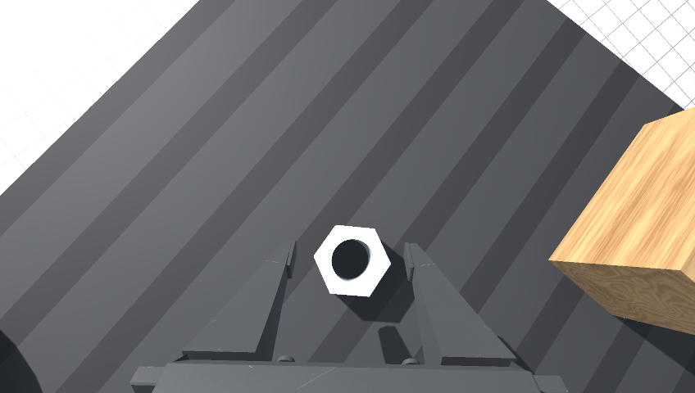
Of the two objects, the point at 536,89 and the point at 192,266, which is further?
the point at 536,89

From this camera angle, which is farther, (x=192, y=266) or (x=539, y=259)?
(x=539, y=259)

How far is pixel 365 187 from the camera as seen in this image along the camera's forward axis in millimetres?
225

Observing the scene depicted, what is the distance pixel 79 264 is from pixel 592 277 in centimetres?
30.2

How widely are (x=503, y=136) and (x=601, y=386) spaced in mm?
173

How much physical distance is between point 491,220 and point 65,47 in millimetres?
294

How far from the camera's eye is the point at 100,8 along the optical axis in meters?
0.224

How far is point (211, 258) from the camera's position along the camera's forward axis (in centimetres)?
21.0

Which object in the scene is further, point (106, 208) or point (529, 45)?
point (529, 45)

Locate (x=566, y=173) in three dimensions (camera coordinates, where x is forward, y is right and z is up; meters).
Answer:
(0.240, 0.152, 0.016)

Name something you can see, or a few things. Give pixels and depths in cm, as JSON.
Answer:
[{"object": "nut", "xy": [371, 269], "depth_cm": 19.9}]

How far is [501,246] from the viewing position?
229 millimetres

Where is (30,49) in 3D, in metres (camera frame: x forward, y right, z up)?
(0.216, -0.197, 0.092)

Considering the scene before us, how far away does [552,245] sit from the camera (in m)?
0.232

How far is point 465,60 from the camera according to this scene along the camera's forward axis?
0.244 metres

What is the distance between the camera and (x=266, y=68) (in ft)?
0.752

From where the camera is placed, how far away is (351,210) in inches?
8.75

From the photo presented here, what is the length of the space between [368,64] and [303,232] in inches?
4.78
